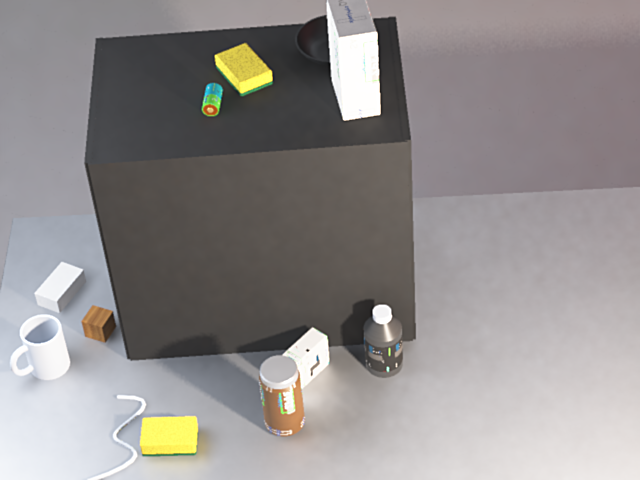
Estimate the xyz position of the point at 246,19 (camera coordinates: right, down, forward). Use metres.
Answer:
(-0.203, -0.608, 4.432)

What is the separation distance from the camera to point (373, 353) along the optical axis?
268.4 centimetres

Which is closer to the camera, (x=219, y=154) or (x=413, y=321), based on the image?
(x=219, y=154)

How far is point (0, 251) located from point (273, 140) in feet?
5.089

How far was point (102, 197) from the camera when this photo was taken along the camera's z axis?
2.505m

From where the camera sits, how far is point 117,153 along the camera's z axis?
2.470 metres

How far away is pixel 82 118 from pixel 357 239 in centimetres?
174.9

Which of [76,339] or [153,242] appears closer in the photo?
[153,242]

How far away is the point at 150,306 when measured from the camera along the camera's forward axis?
8.811 ft

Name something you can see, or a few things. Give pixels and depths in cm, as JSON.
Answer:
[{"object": "sponge", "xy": [169, 436], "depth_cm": 261.8}, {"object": "mug", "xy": [42, 348], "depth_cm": 270.4}]

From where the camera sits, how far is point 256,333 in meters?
2.744

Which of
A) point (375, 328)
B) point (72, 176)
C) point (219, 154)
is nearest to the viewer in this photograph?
point (219, 154)

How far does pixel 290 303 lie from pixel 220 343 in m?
0.154

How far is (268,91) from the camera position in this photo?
8.377ft

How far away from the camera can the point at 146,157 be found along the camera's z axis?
245.9 cm

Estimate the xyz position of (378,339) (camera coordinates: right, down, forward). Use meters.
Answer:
(0.097, 0.164, 2.656)

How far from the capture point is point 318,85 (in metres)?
2.556

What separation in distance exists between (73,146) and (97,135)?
5.327ft
